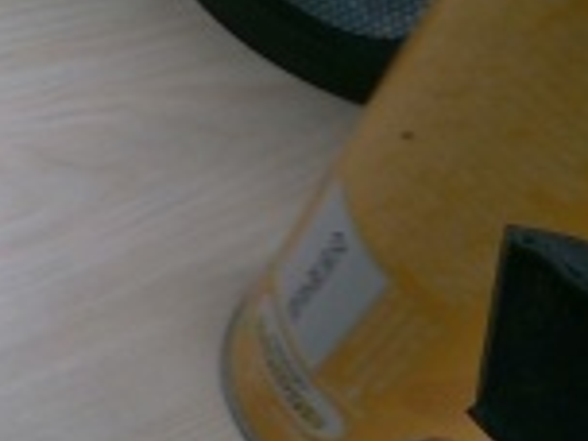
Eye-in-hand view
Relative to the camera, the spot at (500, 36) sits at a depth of 13 cm.
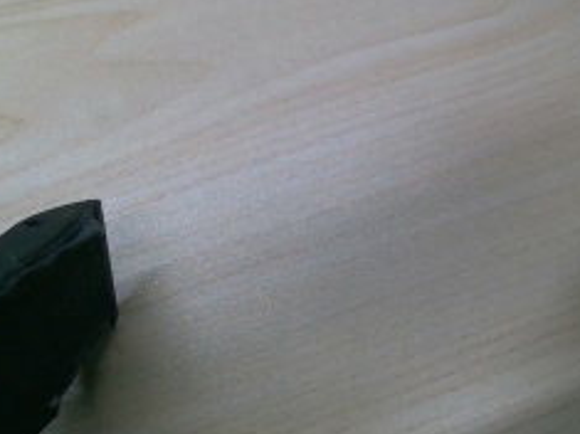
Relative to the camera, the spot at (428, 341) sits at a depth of 10 cm.
